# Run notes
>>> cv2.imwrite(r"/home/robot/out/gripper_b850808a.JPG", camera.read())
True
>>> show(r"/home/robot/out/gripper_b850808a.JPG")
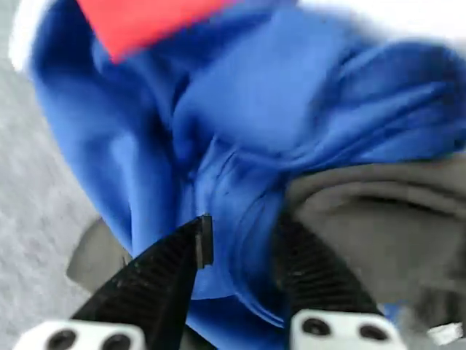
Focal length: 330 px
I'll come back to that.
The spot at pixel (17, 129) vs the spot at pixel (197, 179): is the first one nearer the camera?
No.
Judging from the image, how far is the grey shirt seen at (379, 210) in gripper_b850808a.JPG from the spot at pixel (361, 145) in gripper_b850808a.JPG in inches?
1.0 inches.
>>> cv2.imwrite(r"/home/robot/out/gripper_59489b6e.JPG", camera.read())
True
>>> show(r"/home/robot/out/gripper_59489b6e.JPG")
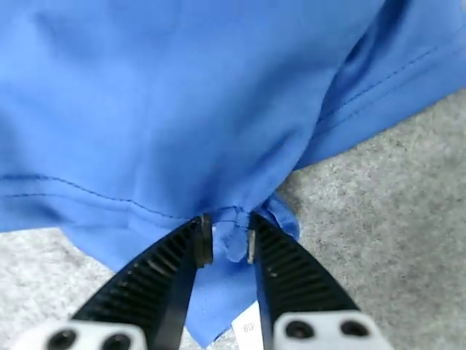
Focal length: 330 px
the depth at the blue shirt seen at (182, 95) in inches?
4.7 inches.
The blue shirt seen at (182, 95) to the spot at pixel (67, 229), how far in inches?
3.1 inches.
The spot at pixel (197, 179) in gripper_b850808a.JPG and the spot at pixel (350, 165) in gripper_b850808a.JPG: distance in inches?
2.5 inches.
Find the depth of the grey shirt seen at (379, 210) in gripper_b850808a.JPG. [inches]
5.1 inches.
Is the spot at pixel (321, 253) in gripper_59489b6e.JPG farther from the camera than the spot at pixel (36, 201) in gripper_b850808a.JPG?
No.
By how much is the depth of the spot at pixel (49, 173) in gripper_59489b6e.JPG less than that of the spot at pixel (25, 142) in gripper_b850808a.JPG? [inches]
1.5 inches.
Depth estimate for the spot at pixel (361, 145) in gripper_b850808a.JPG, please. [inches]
5.1 inches.
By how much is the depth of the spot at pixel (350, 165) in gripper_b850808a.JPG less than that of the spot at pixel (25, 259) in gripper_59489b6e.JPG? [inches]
1.2 inches.
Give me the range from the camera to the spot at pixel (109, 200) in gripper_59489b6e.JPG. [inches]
5.4 inches.
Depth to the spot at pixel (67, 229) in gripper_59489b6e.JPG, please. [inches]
5.7 inches.
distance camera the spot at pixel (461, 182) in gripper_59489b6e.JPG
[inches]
5.4 inches.
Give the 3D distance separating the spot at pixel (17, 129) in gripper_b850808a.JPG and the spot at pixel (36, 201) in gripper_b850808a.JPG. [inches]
1.6 inches.
